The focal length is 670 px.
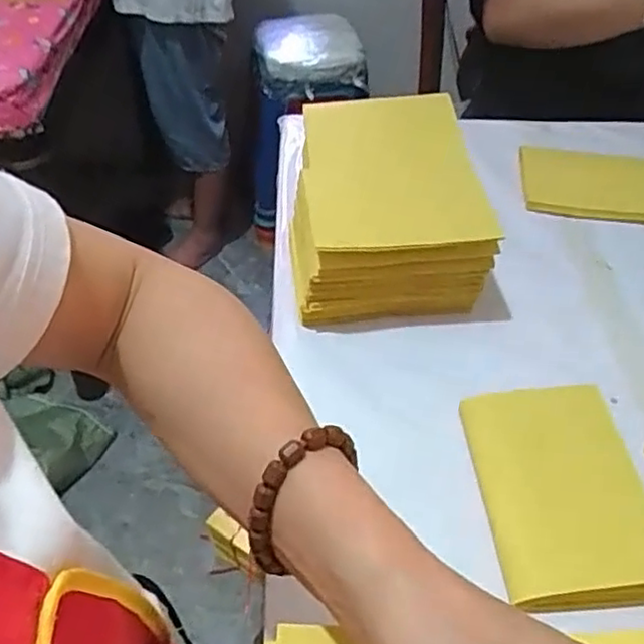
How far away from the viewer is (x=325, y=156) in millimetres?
683

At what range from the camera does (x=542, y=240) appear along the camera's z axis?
2.339 feet

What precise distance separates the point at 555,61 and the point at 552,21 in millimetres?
73

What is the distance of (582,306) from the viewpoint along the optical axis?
0.659 meters

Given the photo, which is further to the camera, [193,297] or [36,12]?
[36,12]

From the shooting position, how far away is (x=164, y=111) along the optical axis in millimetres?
1742

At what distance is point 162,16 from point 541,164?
1013 millimetres

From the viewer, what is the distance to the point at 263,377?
288mm

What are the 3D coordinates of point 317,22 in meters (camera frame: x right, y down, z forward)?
(-0.011, -0.849, 1.883)

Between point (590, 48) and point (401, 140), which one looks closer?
point (401, 140)

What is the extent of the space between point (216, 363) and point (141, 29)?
4.721 feet

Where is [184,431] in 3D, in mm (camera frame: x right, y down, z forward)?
(-57, 45, 279)

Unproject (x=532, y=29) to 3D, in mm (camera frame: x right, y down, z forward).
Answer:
(300, -416, 942)

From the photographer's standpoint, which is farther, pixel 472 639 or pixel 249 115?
pixel 249 115

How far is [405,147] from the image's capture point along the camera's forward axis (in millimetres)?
661

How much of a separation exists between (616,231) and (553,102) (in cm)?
39.8

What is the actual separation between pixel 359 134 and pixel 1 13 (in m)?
0.895

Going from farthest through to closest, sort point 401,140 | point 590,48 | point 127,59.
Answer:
point 127,59, point 590,48, point 401,140

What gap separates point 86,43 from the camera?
1692mm

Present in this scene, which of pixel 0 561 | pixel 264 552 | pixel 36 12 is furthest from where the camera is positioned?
pixel 36 12

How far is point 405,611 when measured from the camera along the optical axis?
7.78 inches

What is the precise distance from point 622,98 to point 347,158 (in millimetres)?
566

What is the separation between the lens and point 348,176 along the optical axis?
2.165 feet
